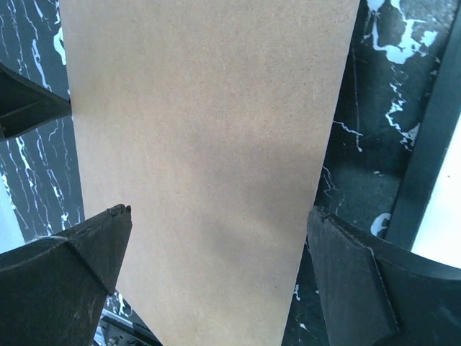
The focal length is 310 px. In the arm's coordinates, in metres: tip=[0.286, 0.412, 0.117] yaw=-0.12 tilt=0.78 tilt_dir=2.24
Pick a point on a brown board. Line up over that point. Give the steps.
Brown board: at (205, 78)
Spot straight below the gripper: (290, 165)
Gap right in the image ~ -0.072 m
Gap up in the image ~ 0.056 m
Image right, in the arm's axes = (cos(yaw), sin(yaw)) = (cos(-0.12), sin(-0.12)) = (0.993, -0.120)
Image up, in the arm's axes = (-sin(yaw), cos(yaw)) = (0.120, 0.993)
Move = gap right * image right + gap up * image up = -0.072 * (0.993, -0.120) + 0.056 * (0.120, 0.993) = (-0.065, 0.064) m
New position = tip + move = (0.286, 0.412) + (-0.065, 0.064) = (0.221, 0.476) m
Length of the move = sqrt((-0.065)**2 + 0.064**2) = 0.091 m
Lined up to begin with (within 0.02 m)? 0.091 >= 0.02, so no
